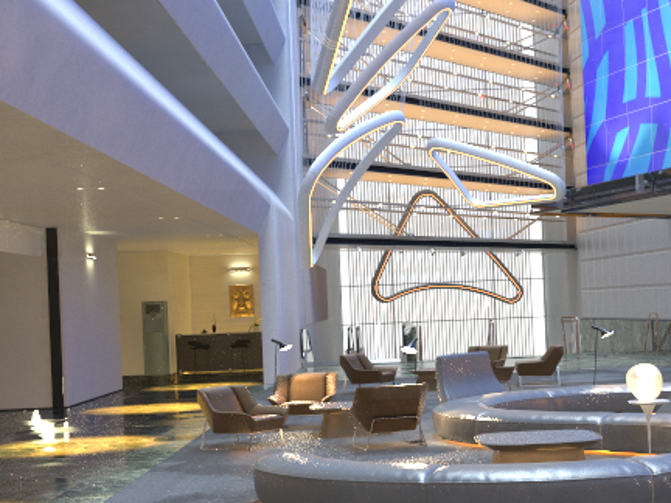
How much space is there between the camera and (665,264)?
157 ft

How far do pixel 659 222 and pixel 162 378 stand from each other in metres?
20.3

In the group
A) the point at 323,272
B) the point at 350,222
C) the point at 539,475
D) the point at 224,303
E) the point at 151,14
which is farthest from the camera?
the point at 323,272

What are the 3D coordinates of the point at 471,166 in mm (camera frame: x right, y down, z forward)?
(5252, -3258, 52953)

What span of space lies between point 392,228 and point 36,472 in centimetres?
3316

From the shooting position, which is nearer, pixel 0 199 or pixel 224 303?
pixel 0 199

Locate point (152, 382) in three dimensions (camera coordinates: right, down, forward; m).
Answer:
(-4.51, 3.27, 34.49)

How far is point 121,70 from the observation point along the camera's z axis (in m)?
14.3

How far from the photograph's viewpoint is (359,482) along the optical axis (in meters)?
10.9

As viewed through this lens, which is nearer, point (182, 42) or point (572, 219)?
point (182, 42)

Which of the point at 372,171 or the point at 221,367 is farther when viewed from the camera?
the point at 372,171

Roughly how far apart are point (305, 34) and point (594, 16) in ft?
40.0

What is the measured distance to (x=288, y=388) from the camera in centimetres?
2009

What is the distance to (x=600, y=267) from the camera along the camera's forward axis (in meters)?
56.0

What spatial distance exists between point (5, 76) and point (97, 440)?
939 cm

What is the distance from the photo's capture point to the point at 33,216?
2375cm

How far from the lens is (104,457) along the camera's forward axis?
17007 millimetres

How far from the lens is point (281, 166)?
39.1 metres

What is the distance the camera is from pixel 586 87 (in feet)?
135

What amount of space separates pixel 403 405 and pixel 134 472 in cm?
323

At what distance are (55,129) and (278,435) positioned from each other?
279 inches

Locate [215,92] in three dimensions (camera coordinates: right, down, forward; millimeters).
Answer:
(-2743, -3646, 31957)

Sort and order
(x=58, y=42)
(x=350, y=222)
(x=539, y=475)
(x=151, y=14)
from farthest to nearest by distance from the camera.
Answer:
(x=350, y=222) → (x=151, y=14) → (x=58, y=42) → (x=539, y=475)
